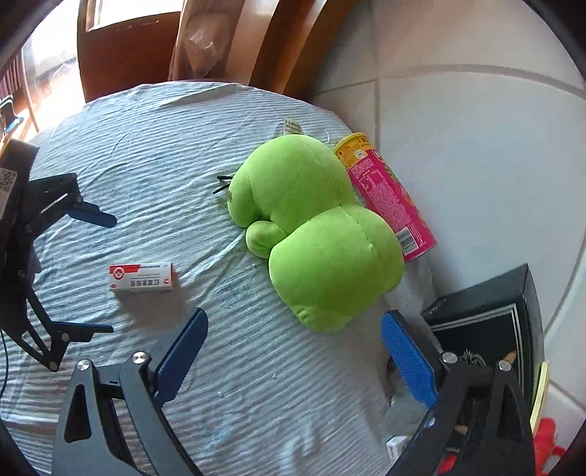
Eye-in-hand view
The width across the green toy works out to 10.2cm.
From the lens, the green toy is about 18.1cm away.
